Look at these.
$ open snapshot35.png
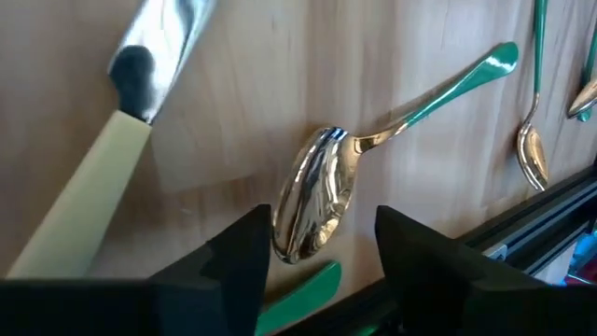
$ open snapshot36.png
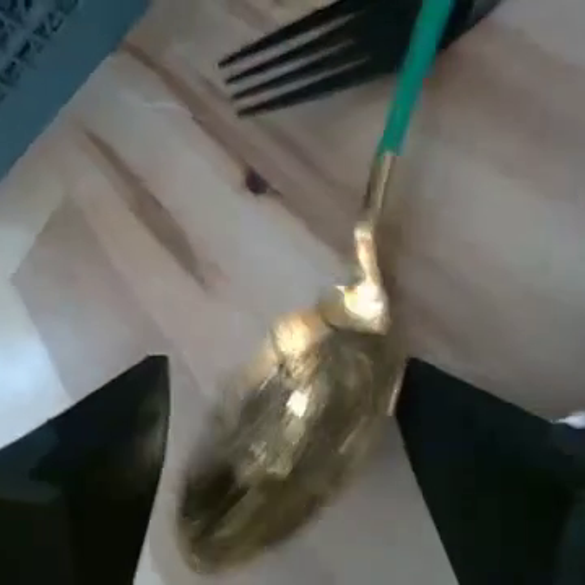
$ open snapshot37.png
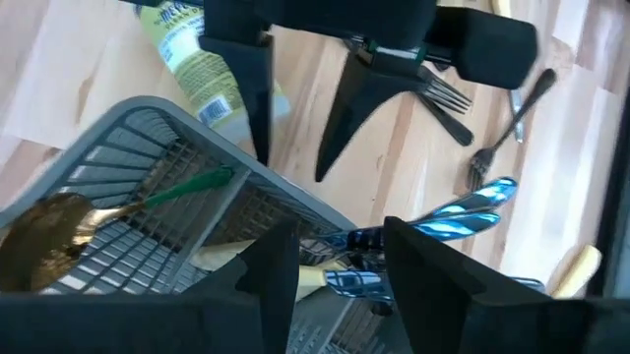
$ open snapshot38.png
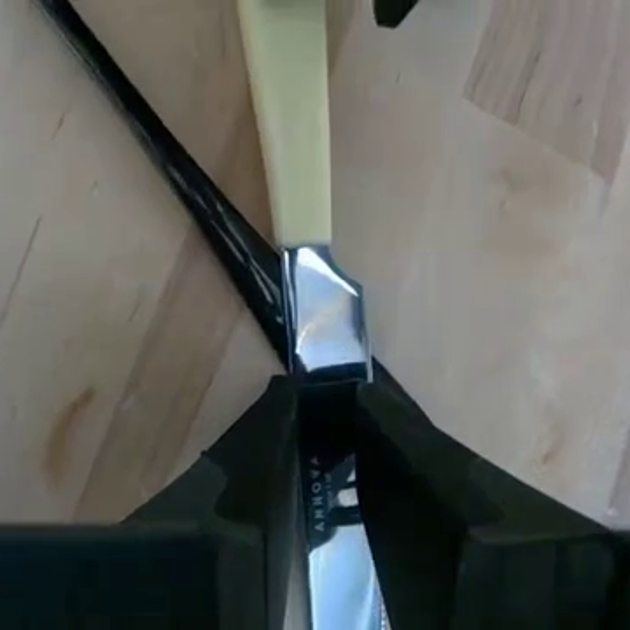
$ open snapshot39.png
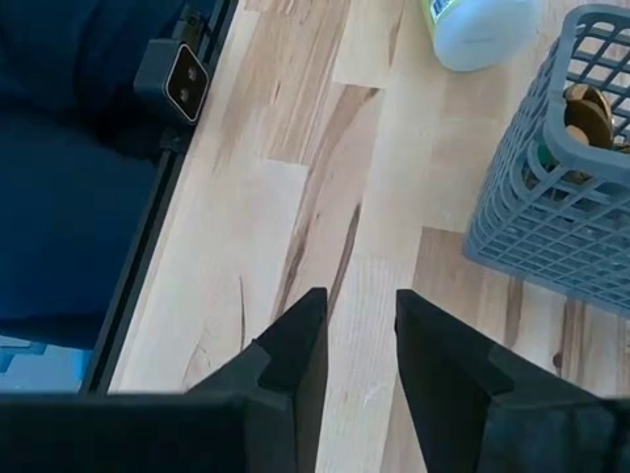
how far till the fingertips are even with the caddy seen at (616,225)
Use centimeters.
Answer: 5
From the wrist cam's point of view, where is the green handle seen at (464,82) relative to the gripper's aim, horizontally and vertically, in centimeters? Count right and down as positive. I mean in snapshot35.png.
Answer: [+8, -4]
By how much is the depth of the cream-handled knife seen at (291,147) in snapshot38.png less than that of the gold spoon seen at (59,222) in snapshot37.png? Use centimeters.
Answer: 3
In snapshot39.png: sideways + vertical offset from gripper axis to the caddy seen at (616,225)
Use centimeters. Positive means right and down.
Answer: [+10, +0]
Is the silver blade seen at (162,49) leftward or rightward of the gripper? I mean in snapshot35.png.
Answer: left
